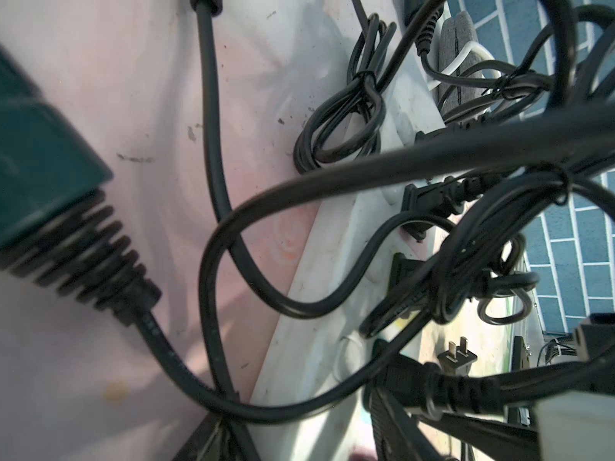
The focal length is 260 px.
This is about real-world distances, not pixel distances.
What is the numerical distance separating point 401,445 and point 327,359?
0.113 feet

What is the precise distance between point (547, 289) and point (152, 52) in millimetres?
815

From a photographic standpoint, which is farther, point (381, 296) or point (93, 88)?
point (381, 296)

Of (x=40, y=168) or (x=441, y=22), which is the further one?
(x=441, y=22)

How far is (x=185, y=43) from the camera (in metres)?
0.093

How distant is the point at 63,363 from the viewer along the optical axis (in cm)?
6.3

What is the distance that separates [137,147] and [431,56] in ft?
0.952

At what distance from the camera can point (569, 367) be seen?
0.297 feet

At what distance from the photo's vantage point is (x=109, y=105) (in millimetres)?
75

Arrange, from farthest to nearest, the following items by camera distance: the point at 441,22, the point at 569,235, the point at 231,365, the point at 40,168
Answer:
the point at 569,235, the point at 441,22, the point at 231,365, the point at 40,168

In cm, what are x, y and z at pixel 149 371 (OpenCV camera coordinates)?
(-4.7, 3.9, 7.5)

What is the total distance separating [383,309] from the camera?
0.349 feet

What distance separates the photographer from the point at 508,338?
0.383 meters

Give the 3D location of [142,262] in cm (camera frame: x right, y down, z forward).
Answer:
(-4.9, 0.9, 7.6)

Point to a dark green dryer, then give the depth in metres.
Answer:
(6,160), 0.046 metres

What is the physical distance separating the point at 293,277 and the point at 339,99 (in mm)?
82

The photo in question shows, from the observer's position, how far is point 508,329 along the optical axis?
1.267 ft

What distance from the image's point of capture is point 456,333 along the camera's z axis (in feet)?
0.782
